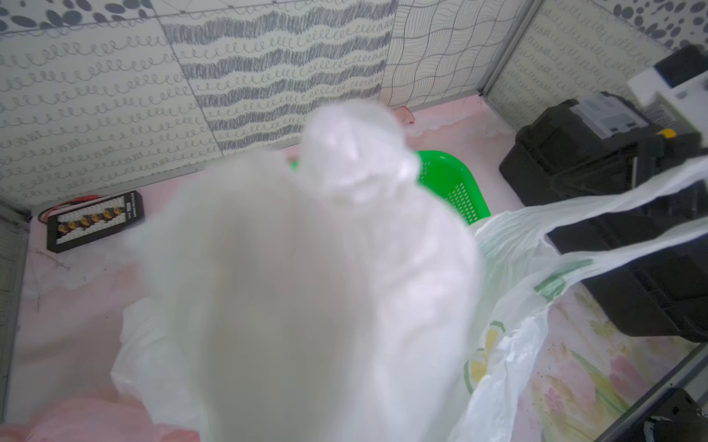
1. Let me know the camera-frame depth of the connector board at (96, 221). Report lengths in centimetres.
45.7
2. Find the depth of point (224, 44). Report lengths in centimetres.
41.6
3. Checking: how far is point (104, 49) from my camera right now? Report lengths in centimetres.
35.9
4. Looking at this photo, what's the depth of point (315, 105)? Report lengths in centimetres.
58.9
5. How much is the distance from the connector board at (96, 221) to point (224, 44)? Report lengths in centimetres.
38.1
